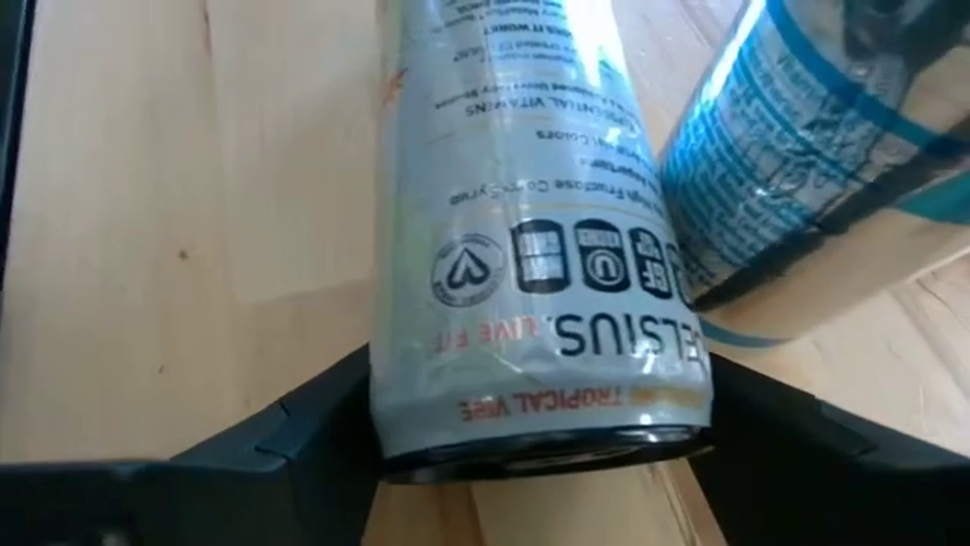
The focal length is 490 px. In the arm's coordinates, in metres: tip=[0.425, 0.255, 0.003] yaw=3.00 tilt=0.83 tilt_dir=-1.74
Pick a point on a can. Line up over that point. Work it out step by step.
Can: pixel (540, 378)
Where the gripper would land: (541, 359)
Gap right in the picture ~ -0.006 m
Gap up in the picture ~ -0.016 m
Picture right, in the arm's axes = (cos(yaw), sin(yaw)) = (cos(3.00), sin(3.00)) = (-0.990, 0.141)
Picture up, in the arm's axes = (-sin(yaw), cos(yaw)) = (-0.141, -0.990)
Move = gap right * picture right + gap up * picture up = -0.006 * (-0.990, 0.141) + (-0.016) * (-0.141, -0.990) = (0.008, 0.015) m
Goal = tip + move = (0.425, 0.255) + (0.008, 0.015) = (0.433, 0.270) m
Distance to move = sqrt(0.008**2 + 0.015**2) = 0.017 m
Lined up already (within 0.02 m)? 0.017 < 0.02, so yes
